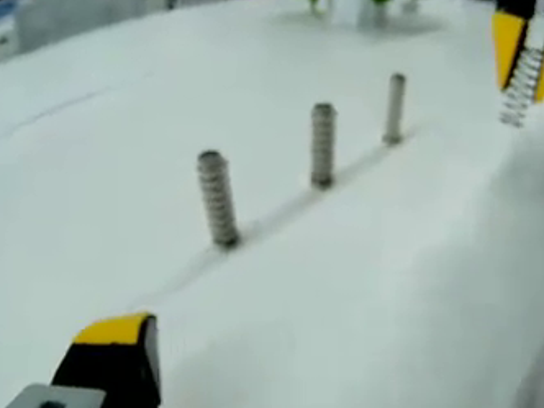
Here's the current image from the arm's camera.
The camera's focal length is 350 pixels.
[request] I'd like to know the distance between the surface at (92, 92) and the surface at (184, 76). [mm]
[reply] 136
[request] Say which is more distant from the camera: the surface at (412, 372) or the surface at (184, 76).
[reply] surface at (184, 76)
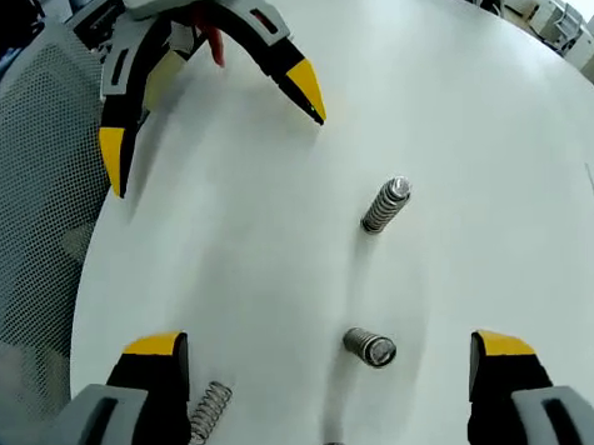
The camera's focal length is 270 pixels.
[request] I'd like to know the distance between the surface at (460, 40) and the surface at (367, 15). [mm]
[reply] 156
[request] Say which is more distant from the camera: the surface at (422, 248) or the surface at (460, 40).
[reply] surface at (460, 40)
